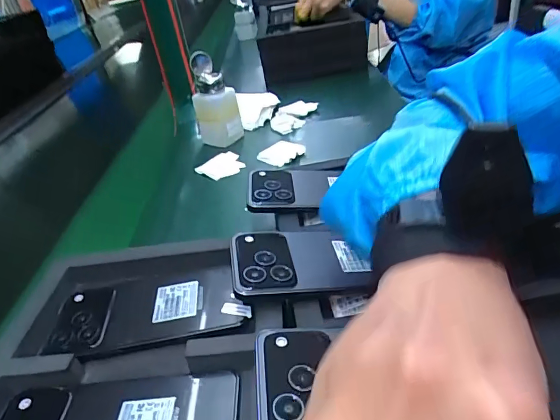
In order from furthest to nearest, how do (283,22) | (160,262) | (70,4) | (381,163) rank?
(70,4), (283,22), (160,262), (381,163)

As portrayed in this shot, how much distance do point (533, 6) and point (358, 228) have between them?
2.226 m

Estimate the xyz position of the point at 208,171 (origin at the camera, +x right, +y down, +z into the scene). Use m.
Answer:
(-0.103, -0.055, 0.597)

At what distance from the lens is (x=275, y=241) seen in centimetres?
35.1

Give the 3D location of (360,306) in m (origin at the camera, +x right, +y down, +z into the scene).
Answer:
(0.063, 0.076, 0.326)

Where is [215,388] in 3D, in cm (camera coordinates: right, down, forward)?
(-4.4, 12.0, 28.1)

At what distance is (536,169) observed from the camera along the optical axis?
11.35 inches

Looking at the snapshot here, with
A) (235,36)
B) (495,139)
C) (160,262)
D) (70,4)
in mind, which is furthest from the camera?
(70,4)

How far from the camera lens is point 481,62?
0.279m

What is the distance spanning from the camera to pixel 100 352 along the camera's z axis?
319mm

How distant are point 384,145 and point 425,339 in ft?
0.484

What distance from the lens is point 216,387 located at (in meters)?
0.281

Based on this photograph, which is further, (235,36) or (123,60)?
(123,60)

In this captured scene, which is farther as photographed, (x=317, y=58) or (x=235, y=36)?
(x=235, y=36)

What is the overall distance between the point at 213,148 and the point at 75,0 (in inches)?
79.64

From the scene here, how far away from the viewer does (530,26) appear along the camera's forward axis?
6.429ft

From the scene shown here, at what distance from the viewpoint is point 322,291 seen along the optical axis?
1.020ft

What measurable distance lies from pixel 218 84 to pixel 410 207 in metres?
0.444

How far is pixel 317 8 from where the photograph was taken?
86.1cm

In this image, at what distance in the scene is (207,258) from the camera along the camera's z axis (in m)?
0.387

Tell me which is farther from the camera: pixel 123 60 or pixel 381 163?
pixel 123 60

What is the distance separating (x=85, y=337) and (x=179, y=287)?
81 millimetres
